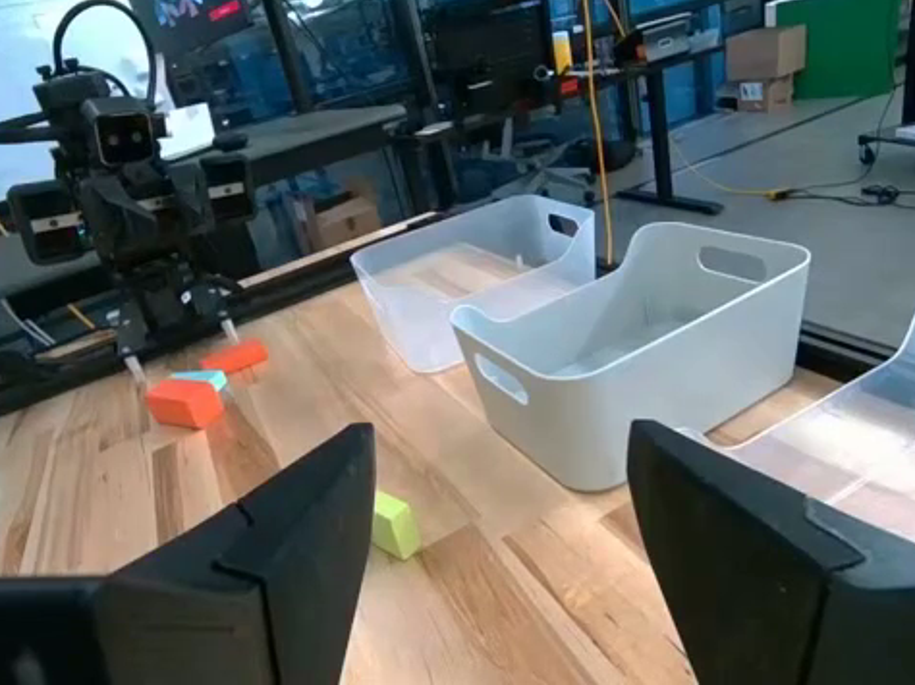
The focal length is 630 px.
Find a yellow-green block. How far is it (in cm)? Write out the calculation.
Location: (396, 539)
Endpoints: (396, 498), (396, 556)
Apparent size = 556 - 498 = 58 px
Actual size ≈ 3.1 cm
Depth = focal length × actual size / apparent size = 630 × 3.1 / 58 = 33.7 cm
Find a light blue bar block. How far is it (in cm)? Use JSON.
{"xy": [213, 377], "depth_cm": 58.5}
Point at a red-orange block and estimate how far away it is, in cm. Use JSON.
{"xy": [182, 402], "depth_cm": 52.9}
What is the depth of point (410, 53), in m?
2.83
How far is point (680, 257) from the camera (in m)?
0.46
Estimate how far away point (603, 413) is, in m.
0.32
